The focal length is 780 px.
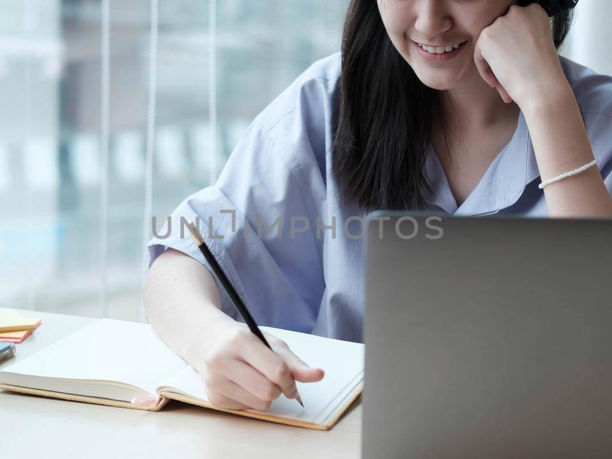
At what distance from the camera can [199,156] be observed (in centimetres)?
227

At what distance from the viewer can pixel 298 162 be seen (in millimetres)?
1206

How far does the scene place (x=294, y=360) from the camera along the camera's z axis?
782mm

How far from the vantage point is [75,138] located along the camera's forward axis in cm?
217

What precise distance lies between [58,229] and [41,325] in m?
1.18

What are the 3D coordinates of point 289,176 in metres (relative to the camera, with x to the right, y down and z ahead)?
(-0.02, -0.08, 1.20)

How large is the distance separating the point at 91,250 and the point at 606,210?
64.6 inches

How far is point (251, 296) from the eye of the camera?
1.20 metres

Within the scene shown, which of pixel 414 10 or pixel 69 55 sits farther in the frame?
pixel 69 55

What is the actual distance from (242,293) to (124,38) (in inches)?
46.5

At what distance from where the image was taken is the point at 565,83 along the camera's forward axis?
102 cm

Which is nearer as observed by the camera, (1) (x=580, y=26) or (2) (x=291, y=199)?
(2) (x=291, y=199)

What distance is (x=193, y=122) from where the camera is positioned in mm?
2226

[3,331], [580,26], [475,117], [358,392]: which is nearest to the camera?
[358,392]

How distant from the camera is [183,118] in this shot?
221cm

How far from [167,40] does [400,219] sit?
171 cm

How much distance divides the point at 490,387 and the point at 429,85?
2.02ft

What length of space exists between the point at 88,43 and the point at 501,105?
129 centimetres

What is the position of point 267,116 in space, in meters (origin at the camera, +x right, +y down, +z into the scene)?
(-0.06, -0.18, 1.25)

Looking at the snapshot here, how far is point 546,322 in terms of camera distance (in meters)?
0.58

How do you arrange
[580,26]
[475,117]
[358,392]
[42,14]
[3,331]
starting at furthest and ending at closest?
[580,26]
[42,14]
[475,117]
[3,331]
[358,392]

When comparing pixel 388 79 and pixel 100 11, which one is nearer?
pixel 388 79

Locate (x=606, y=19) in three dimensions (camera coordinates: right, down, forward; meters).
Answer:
(0.92, -0.64, 2.41)
